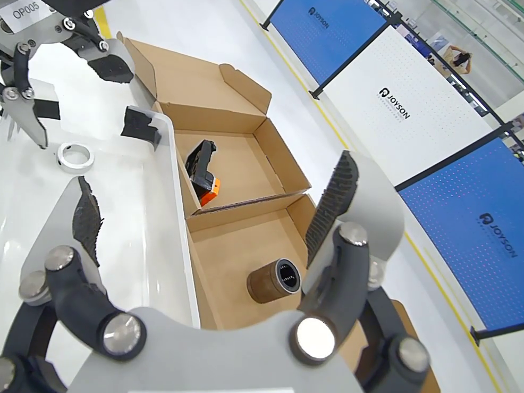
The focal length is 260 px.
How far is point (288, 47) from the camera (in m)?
3.47
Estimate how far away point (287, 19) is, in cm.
338.5
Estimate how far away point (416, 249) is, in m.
2.23
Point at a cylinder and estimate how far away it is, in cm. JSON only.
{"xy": [277, 279], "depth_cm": 36.1}
